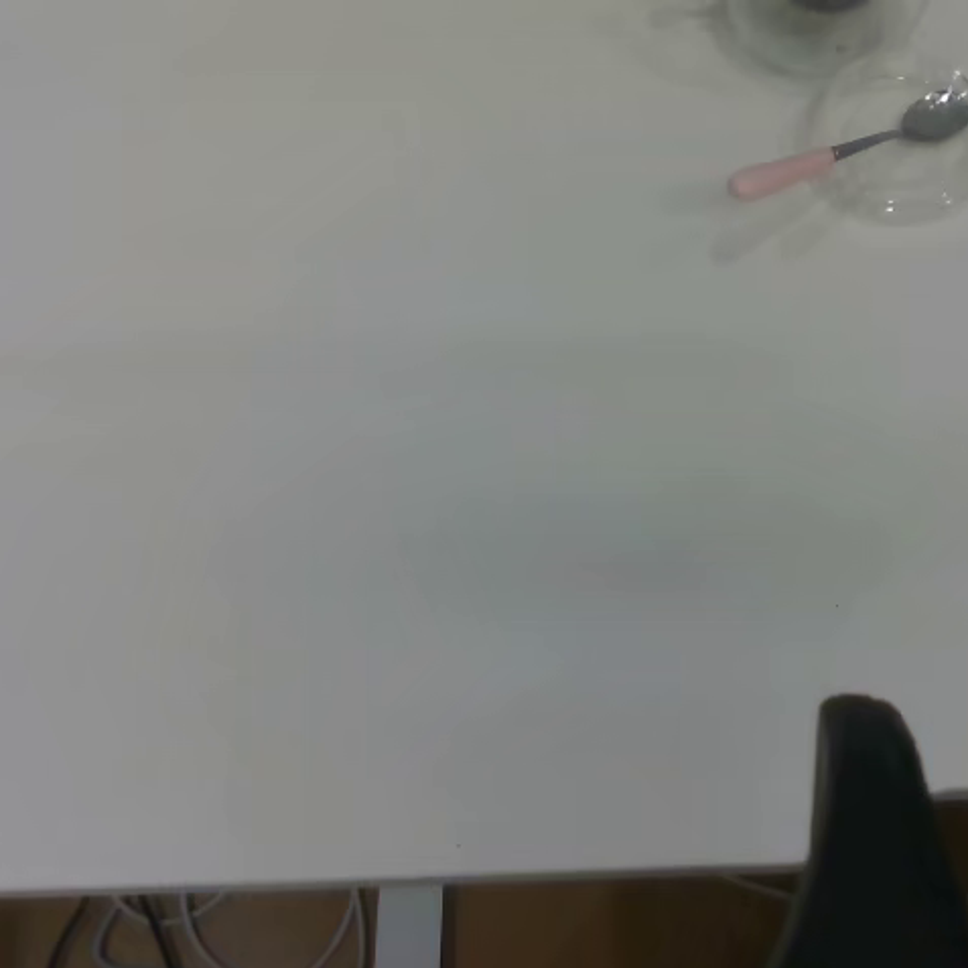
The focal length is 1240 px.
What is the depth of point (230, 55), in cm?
60.3
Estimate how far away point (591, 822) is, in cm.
45.5
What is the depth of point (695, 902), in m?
1.139
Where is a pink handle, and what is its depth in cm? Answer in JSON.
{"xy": [759, 181], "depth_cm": 57.0}
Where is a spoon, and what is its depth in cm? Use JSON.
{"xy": [936, 116], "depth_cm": 59.1}
